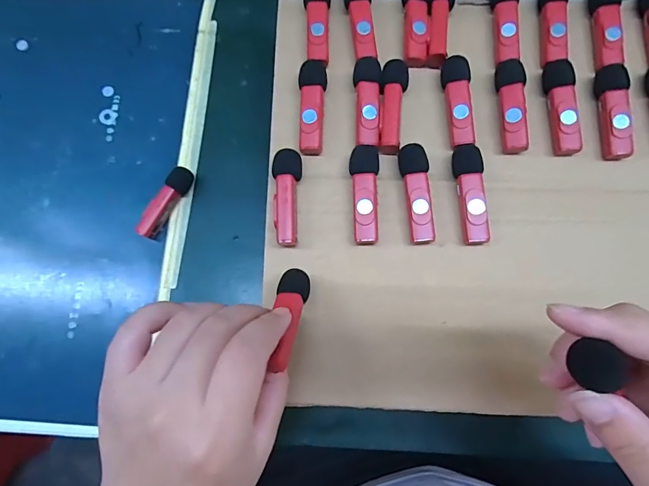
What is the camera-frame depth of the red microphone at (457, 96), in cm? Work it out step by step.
Edges: (454, 55), (461, 145)
Physical span across the view: about 6.3 cm
Apparent span = sqrt((461 - 454)^2 + (145 - 55)^2) = 90 px
Focal length: about 390 px
Distance from the camera = focal length * physical span / apparent span = 390 * 6.3 / 90 = 27.3 cm
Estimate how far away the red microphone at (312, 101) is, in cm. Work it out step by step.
Edges: (312, 60), (312, 155)
Physical span across the view: about 6.6 cm
Apparent span = 155 - 60 = 95 px
Distance from the camera = focal length * physical span / apparent span = 390 * 6.6 / 95 = 27.1 cm
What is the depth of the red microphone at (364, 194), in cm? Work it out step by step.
Edges: (364, 144), (364, 244)
Physical span across the view: about 6.7 cm
Apparent span = 244 - 144 = 100 px
Distance from the camera = focal length * physical span / apparent span = 390 * 6.7 / 100 = 26.1 cm
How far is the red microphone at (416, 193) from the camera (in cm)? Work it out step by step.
Edges: (410, 143), (423, 243)
Physical span across the view: about 6.7 cm
Apparent span = sqrt((423 - 410)^2 + (243 - 143)^2) = 101 px
Distance from the camera = focal length * physical span / apparent span = 390 * 6.7 / 101 = 25.9 cm
